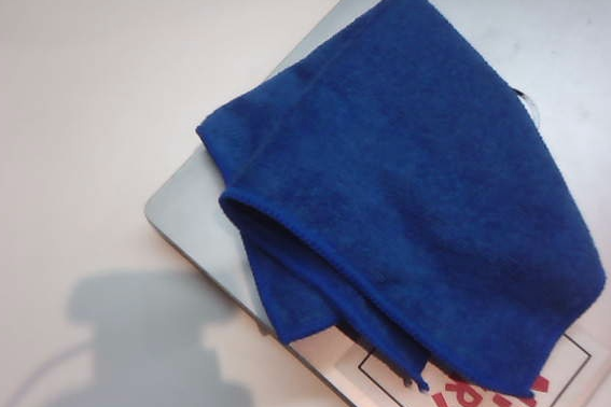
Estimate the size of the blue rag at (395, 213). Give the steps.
Physical size ≈ 18.4 cm
Edge pixels: (294, 65), (519, 395)
Size in pixels = √((519 - 294)² + (395 - 65)²) = 399 px
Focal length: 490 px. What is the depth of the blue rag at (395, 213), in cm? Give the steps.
Distance from the camera = focal length · physical size / size in pixels = 490 · 18.4 / 399 = 22.6 cm
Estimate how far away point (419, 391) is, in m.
0.226
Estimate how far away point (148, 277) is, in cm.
27.2
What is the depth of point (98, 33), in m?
0.315
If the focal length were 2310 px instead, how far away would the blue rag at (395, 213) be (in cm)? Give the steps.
Distance from the camera = focal length · physical size / size in pixels = 2310 · 18.4 / 399 = 106.5 cm
